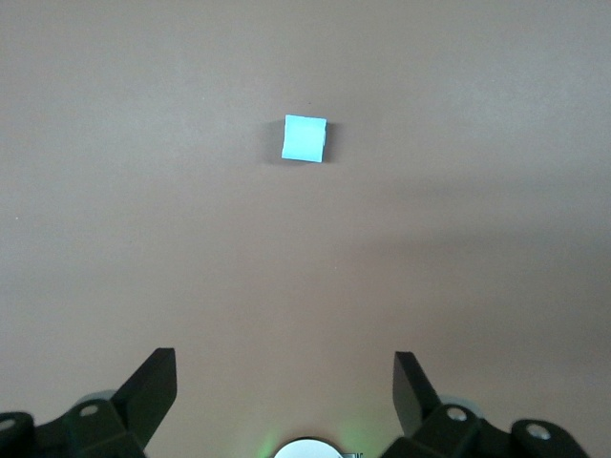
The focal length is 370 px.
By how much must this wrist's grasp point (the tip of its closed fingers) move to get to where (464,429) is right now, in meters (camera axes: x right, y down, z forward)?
(0.053, -0.009, -0.065)

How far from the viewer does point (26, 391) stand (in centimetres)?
69.4

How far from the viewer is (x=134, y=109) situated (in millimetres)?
580

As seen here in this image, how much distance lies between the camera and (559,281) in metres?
0.623

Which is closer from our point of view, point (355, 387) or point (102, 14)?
point (102, 14)

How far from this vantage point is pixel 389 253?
621 millimetres

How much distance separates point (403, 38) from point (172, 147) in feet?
1.291

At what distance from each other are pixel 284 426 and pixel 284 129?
544 millimetres

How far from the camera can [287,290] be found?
639mm

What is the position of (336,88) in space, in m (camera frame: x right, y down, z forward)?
(0.043, -0.223, 0.567)

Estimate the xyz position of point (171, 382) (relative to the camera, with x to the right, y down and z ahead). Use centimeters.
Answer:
(-5.5, 6.0, 14.7)

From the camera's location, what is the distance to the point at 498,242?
612 mm

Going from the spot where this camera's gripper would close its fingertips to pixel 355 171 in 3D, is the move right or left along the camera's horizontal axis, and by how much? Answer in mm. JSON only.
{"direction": "right", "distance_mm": 86}

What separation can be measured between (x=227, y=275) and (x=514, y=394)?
1.844ft

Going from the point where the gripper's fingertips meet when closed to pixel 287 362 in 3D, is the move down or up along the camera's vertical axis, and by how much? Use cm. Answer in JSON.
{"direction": "down", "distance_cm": 17.1}

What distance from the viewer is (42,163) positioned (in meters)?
0.601

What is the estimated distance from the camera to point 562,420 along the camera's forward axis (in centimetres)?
68.0

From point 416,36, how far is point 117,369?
2.499 feet

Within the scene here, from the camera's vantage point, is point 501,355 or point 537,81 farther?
point 501,355

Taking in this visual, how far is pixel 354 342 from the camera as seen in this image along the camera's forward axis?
65.7 centimetres

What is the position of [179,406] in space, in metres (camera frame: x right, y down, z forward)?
(-0.245, 0.329, 0.695)

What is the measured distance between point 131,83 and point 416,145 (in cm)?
45.6

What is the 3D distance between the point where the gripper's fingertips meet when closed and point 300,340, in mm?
511

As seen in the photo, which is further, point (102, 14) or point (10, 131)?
point (10, 131)

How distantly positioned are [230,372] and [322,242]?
29.7 centimetres
